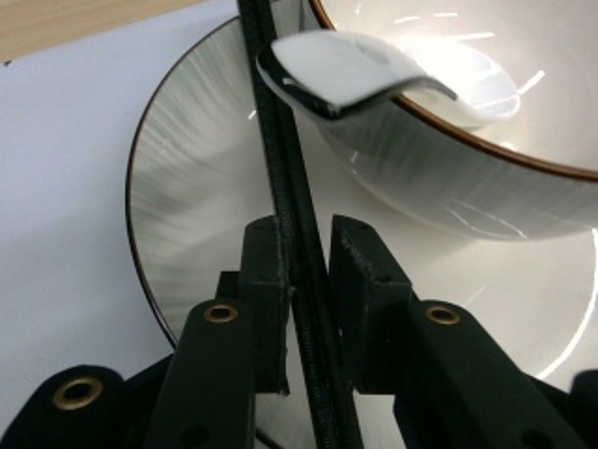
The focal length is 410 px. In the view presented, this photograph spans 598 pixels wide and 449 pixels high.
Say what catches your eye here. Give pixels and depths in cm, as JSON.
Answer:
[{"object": "spoon handle", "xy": [342, 75], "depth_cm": 6.1}]

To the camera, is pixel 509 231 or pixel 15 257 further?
pixel 15 257

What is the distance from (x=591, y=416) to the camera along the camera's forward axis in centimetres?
5.6

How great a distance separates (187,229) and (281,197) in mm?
39

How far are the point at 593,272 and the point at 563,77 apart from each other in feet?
0.21

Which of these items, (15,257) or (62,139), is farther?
(62,139)

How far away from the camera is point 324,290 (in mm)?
90

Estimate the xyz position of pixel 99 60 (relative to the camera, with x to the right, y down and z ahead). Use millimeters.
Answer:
(-89, -73, 174)

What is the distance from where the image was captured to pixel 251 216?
140mm

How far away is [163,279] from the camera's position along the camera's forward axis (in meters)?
0.11

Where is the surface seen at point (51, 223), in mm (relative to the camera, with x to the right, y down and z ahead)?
(-88, 0, 137)

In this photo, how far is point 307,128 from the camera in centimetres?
15.9

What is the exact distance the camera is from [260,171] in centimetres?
14.9

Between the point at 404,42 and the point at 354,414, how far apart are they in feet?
0.39

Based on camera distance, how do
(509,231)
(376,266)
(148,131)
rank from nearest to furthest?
(376,266) → (509,231) → (148,131)

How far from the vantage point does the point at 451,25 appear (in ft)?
0.47

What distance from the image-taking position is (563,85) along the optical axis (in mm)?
136

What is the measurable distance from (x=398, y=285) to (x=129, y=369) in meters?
0.09
